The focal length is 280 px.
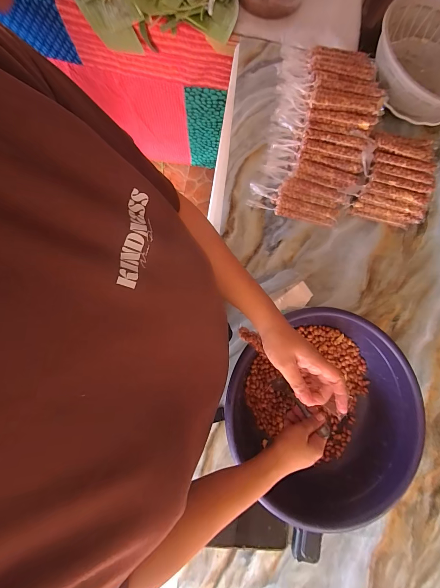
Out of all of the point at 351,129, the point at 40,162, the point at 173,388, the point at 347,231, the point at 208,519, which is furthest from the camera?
the point at 347,231

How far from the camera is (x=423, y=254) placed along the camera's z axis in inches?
23.80

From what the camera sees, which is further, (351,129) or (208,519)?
(351,129)

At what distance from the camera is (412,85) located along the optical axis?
521 millimetres

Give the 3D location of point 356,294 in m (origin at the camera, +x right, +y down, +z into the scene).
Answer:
(0.306, -0.005, 0.599)

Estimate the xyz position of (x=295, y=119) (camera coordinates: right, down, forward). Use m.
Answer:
(0.165, -0.378, 0.552)

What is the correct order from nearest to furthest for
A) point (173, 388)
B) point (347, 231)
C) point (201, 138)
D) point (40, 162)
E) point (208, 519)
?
point (40, 162) < point (173, 388) < point (208, 519) < point (347, 231) < point (201, 138)

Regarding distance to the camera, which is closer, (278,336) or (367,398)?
(278,336)

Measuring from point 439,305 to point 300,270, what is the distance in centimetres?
31.4

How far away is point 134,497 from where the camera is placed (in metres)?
0.192

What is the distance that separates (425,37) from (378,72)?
0.685 ft

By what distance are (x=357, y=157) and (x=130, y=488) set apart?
24.92 inches

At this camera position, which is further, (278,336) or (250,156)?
(250,156)

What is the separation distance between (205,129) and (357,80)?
2.156 ft

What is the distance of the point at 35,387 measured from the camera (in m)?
0.151

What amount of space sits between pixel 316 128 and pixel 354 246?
271mm

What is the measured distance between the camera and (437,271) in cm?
59.6

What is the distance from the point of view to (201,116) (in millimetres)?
988

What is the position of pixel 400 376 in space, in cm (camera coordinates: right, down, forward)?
(33.0, 14.5, 50.1)

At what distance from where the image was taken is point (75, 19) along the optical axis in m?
0.714

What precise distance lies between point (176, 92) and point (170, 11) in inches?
9.74

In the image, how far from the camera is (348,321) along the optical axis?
50.5 cm

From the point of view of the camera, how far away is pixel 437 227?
1.980 ft
